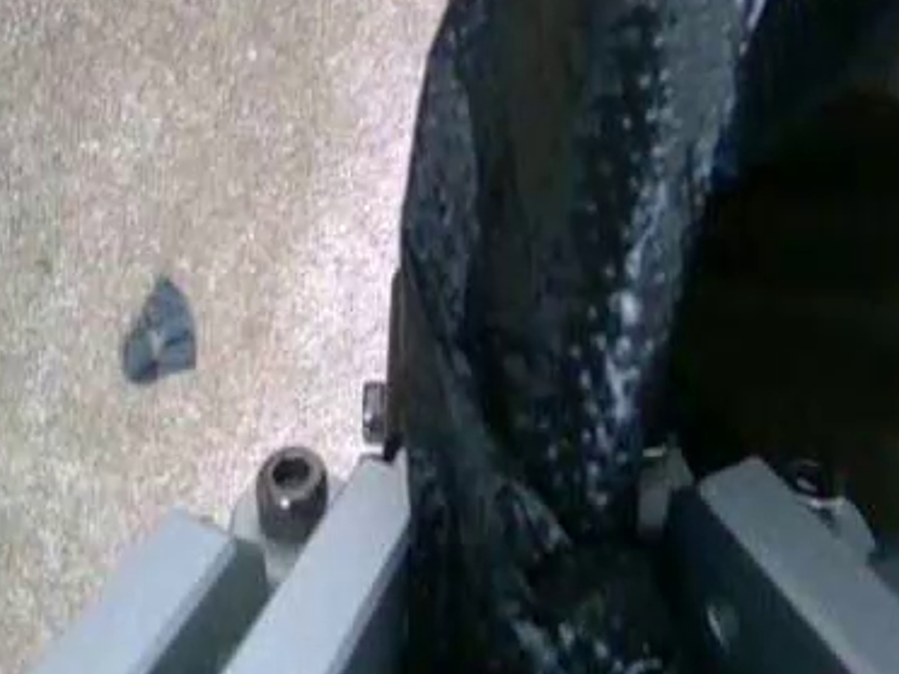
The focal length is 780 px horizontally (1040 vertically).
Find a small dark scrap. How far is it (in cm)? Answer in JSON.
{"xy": [158, 344], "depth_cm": 44.3}
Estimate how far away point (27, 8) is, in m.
0.358
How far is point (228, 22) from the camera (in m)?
0.434
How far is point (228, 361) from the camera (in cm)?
48.2
